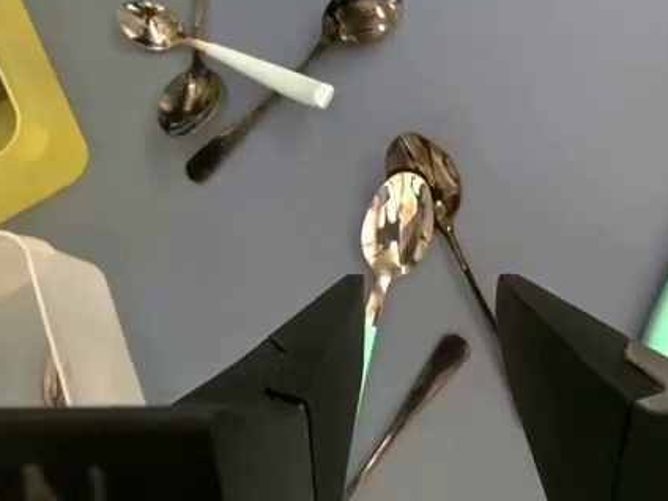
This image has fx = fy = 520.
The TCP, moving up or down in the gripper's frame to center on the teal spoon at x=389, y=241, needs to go 56 mm down.
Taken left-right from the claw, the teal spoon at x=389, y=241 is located 15 mm left.
